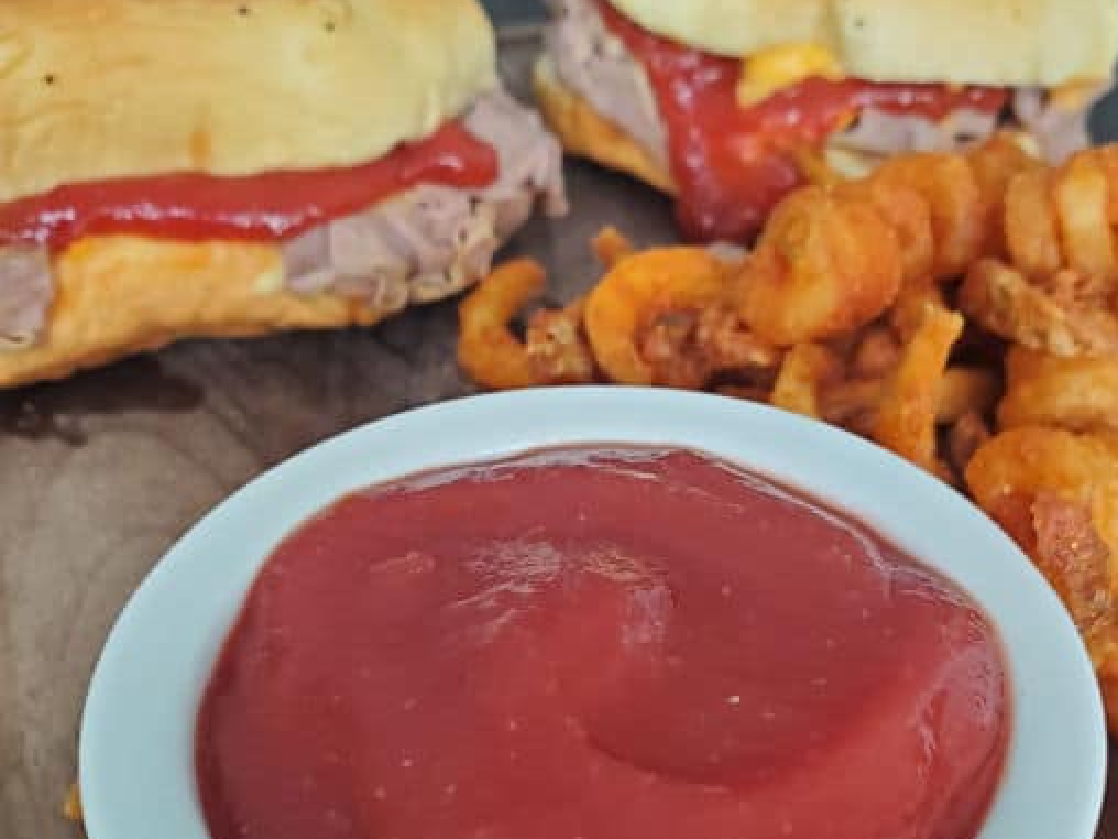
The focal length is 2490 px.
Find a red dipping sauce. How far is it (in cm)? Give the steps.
Position in the image: (599, 734)
Endpoints: (196, 741), (1002, 734)
Span in the image = √((1002 - 196)² + (741 - 734)²) = 806 px
Physical span ≈ 7.3 cm
Depth = focal length · physical span / span in the image = 2490 · 7.3 / 806 = 22.6 cm
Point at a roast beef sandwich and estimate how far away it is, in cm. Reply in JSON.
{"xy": [806, 12], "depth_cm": 35.3}
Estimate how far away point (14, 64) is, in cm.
31.7
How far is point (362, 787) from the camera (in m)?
0.223
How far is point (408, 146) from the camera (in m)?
0.344
